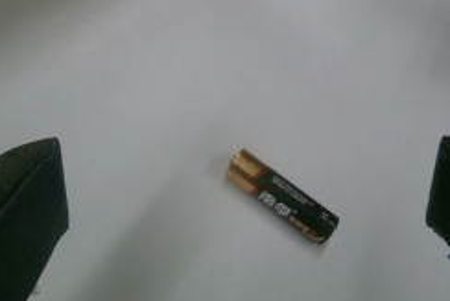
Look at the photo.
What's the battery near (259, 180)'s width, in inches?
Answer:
around 0.5 inches
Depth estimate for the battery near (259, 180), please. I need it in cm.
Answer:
around 16.6 centimetres
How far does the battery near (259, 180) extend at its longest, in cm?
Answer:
around 5.0 centimetres
